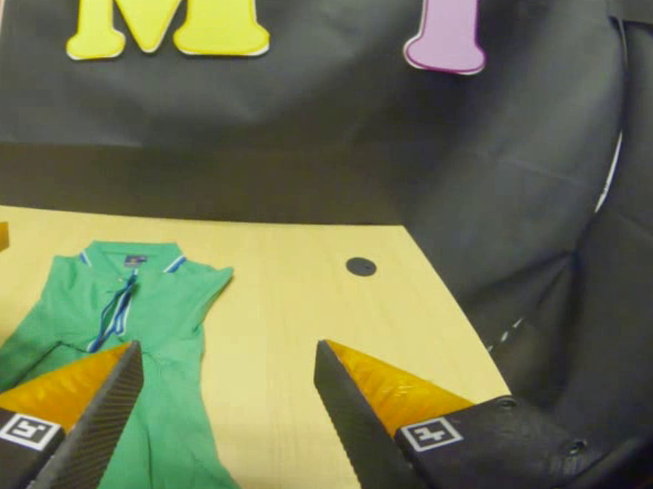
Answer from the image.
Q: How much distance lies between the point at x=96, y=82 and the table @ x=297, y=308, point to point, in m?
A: around 0.518 m
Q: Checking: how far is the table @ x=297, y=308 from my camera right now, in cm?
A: around 50.0 cm
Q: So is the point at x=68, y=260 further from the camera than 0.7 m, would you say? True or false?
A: false
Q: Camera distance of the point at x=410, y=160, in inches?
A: around 24.7 in
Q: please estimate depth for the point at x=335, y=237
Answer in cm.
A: around 68.2 cm
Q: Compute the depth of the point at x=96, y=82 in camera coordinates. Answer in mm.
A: around 417 mm
